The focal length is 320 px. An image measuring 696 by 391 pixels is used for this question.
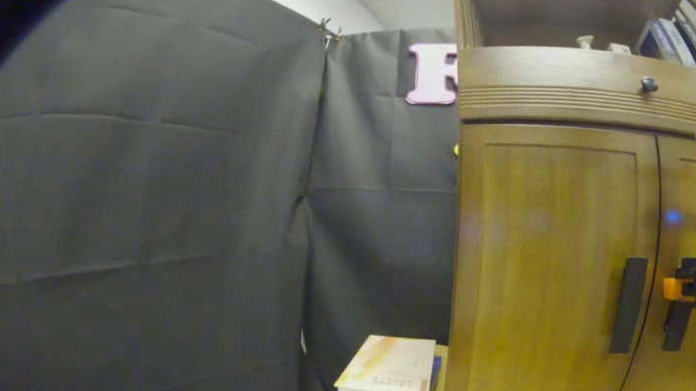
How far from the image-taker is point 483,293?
1.380ft

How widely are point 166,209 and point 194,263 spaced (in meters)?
0.183

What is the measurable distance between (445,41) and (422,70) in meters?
0.212

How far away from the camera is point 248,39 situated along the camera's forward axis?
3.293ft

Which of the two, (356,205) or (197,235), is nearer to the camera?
(197,235)

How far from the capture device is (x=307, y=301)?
43.88 inches

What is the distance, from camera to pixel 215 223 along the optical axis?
848 mm

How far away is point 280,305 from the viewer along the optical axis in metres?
0.955

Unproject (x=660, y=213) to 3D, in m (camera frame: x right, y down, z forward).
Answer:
(0.446, 0.001, 0.290)

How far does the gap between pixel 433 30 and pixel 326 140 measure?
754 mm

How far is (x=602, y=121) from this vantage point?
351mm

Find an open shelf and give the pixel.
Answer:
[567,5]

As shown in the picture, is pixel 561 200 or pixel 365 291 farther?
pixel 365 291

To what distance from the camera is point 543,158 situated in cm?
39.4

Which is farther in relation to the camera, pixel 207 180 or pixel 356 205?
pixel 356 205

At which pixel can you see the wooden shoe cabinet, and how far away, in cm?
(567, 267), 36.0 cm

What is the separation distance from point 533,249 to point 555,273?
0.054 meters

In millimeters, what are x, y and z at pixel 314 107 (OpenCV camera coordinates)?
(-144, -403, 1227)

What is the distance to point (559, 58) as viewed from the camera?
39.5 centimetres

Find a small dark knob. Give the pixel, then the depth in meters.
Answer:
(647, 85), 0.292 meters
